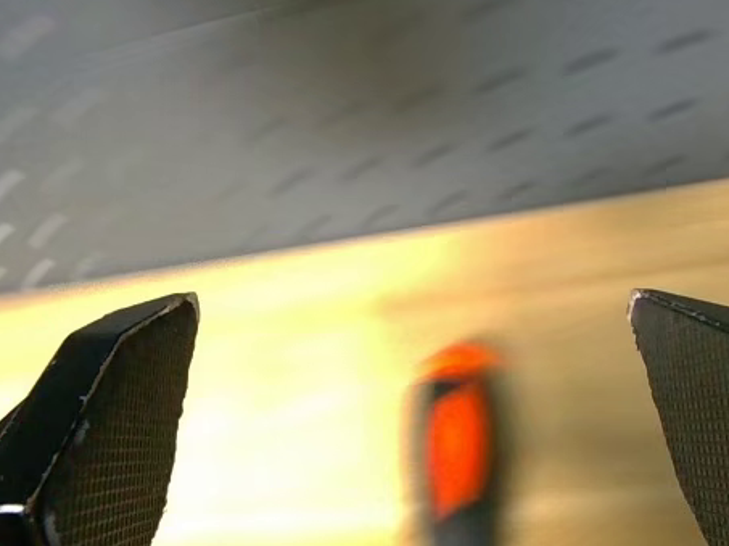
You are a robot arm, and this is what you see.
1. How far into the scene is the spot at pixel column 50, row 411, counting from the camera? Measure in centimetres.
I'd estimate 6.4 cm.
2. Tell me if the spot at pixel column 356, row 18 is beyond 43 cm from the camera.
No
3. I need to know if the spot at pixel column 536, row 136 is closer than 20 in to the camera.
Yes
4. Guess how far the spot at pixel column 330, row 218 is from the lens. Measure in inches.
10.7 in from the camera.
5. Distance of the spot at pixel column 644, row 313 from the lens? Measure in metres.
It's 0.100 m away.
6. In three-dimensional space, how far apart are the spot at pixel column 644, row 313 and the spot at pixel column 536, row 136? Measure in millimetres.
It's about 149 mm.
